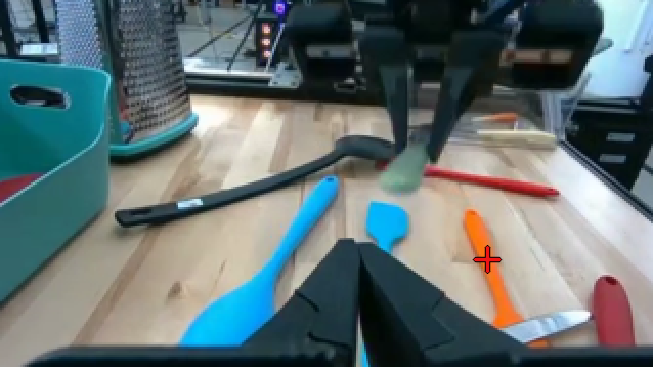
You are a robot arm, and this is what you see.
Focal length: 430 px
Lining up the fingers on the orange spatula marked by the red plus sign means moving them 13.3 cm right and 12.6 cm down.
